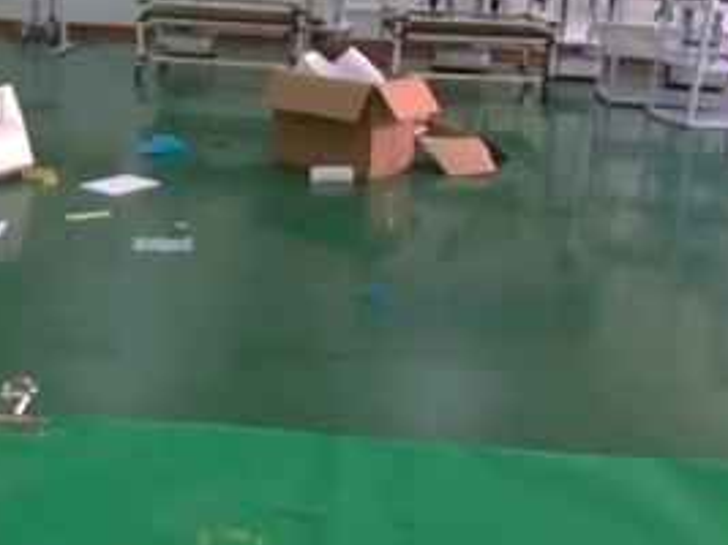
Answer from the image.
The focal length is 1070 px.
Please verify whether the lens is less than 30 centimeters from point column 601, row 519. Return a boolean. False
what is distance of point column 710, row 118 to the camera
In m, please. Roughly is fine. About 5.93 meters from the camera.
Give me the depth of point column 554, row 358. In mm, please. The camera is 2926 millimeters from point column 554, row 358.
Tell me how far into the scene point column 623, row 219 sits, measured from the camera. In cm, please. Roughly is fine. Depth: 422 centimeters.
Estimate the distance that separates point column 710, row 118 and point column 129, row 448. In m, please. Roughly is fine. It comes to 5.68 meters.
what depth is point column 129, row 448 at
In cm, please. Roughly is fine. Maybe 74 centimeters.
